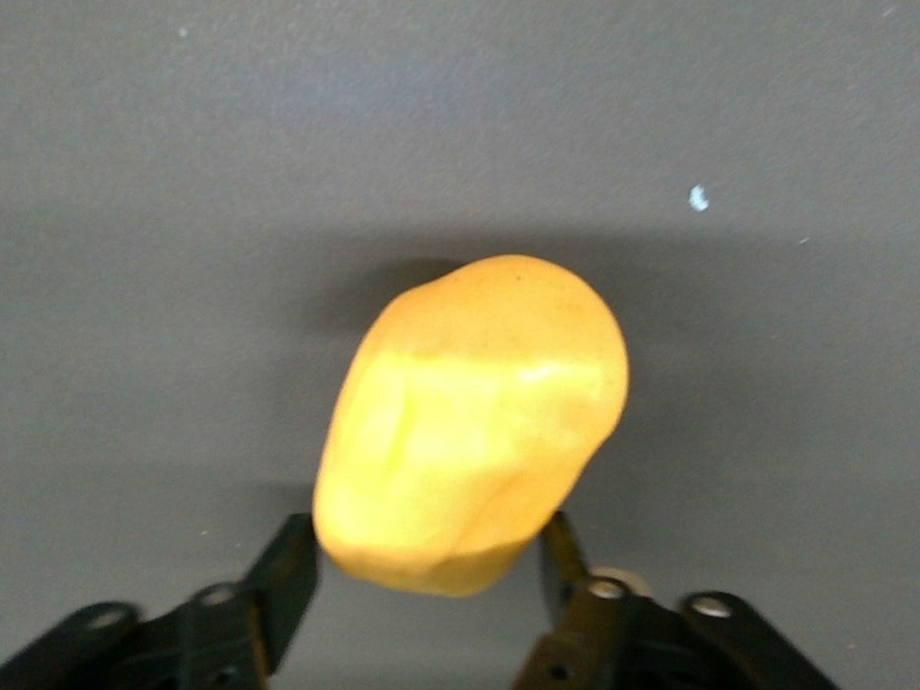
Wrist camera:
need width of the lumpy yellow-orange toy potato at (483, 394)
6.0 centimetres.
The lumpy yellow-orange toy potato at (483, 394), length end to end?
8.9 centimetres.
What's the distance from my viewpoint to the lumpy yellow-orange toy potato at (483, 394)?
11.5 centimetres.
